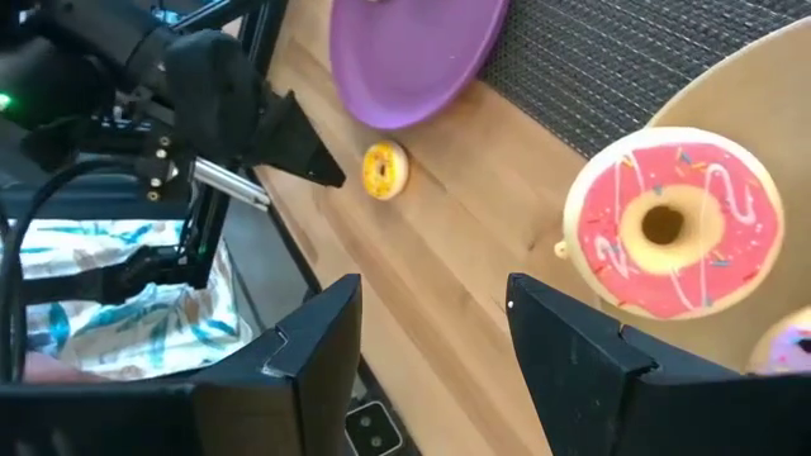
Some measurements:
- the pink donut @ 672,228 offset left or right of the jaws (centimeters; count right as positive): 10.4
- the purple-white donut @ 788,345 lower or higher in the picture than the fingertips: lower
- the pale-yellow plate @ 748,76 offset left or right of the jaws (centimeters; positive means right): 13.3
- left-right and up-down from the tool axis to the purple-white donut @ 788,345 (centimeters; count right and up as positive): 13.7, -4.1
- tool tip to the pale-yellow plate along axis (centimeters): 8.6
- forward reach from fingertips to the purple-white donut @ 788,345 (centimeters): 3.6
